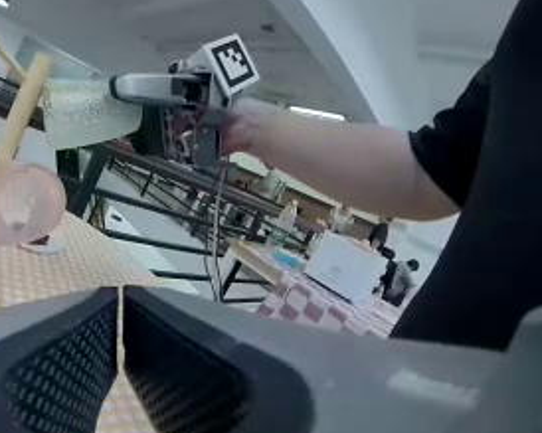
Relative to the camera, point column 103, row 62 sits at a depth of 5.0m.
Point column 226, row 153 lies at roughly 0.4m from the camera.
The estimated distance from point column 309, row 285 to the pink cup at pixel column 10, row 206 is 1.5m.
